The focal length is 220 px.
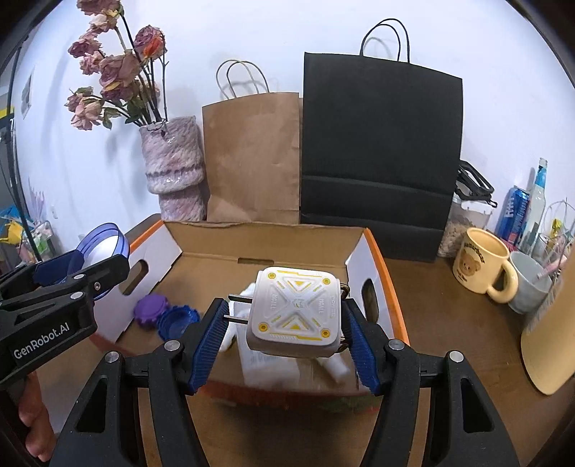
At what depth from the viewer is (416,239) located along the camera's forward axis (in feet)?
1.063

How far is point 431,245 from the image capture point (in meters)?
0.320

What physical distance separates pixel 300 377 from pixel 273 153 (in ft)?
1.106

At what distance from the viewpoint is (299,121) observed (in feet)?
1.099

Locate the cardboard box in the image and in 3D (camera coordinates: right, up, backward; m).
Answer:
(388, 294), at (0.097, -0.048, -0.186)

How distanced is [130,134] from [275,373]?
0.679m

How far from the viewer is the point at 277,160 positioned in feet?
1.194

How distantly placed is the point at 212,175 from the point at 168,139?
0.403 ft

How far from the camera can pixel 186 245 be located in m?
0.352

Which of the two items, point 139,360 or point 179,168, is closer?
point 139,360

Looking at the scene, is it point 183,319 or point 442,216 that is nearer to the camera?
point 183,319

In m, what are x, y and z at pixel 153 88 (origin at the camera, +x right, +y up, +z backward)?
(-0.227, 0.270, -0.261)

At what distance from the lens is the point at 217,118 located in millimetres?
366

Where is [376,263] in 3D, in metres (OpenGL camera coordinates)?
(0.103, -0.022, -0.232)

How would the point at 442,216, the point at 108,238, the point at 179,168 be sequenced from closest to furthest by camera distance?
the point at 108,238
the point at 442,216
the point at 179,168

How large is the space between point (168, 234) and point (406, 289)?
387 millimetres

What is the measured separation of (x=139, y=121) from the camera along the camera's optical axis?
0.334 metres

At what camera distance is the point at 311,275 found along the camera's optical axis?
0.108 m
